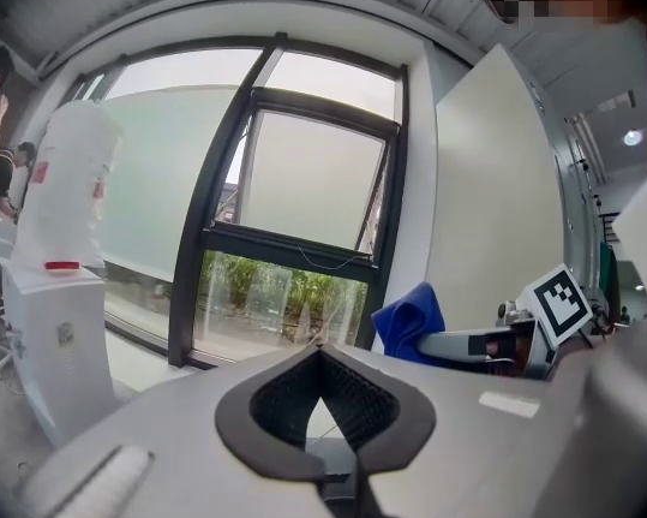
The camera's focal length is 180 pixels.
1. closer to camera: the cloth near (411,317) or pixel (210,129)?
Going with the cloth near (411,317).
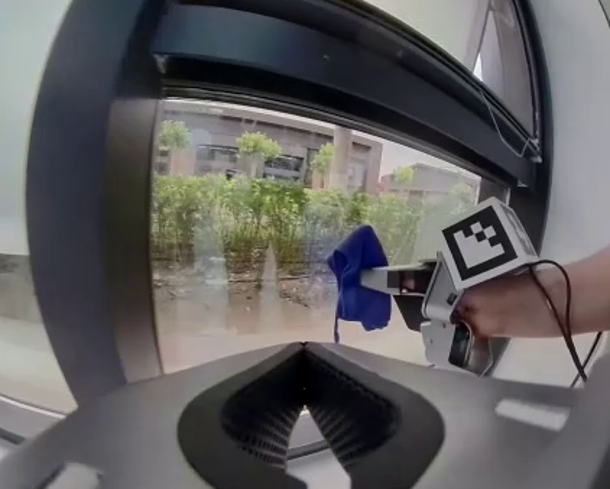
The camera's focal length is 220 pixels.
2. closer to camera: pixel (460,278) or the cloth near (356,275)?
Going with pixel (460,278).
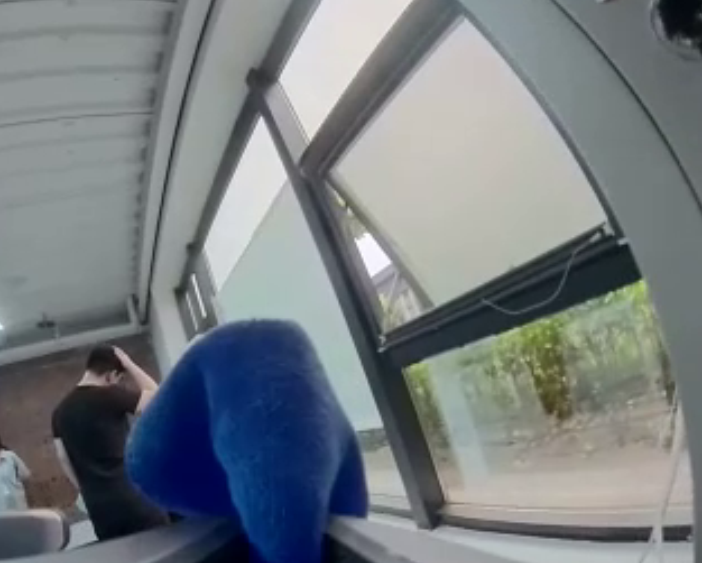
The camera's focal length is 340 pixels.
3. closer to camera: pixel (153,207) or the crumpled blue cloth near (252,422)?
Going with the crumpled blue cloth near (252,422).
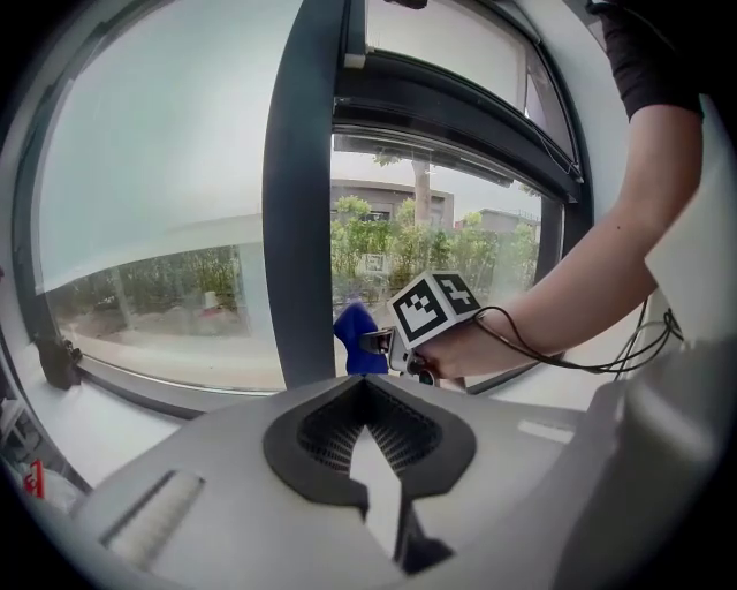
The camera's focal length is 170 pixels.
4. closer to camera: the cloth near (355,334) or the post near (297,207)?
Going with the post.
